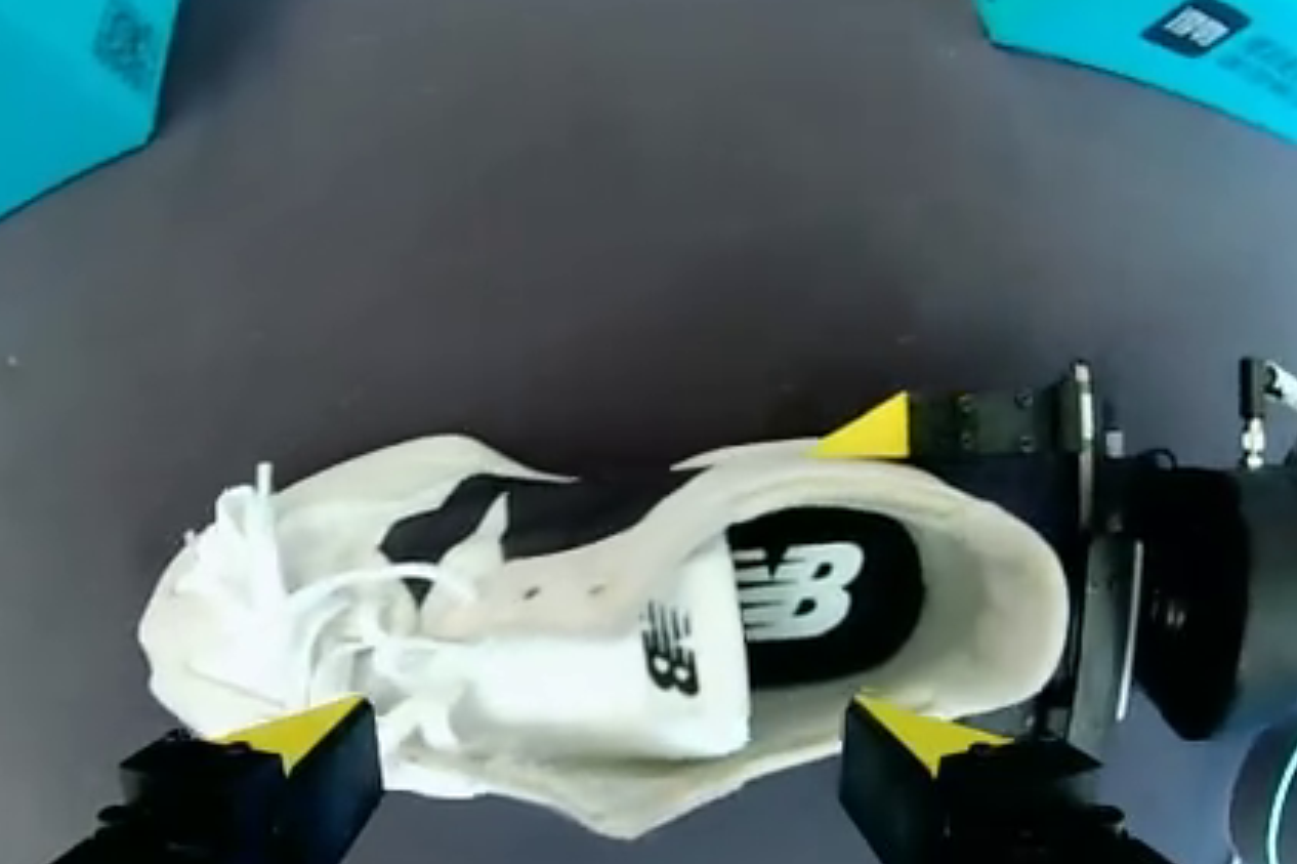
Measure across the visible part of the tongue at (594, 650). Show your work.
Actual size ≈ 6.1 cm
Edge pixels: (477, 650), (742, 650)
Size in the image = 742 - 477 = 265 px
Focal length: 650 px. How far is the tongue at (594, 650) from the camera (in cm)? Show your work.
Depth = focal length · actual size / size in the image = 650 · 6.1 / 265 = 15.0 cm
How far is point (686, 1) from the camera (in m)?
0.23
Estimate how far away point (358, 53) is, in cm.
22.7
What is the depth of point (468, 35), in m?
0.23
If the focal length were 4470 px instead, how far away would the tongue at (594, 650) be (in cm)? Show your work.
Depth = focal length · actual size / size in the image = 4470 · 6.1 / 265 = 102.9 cm
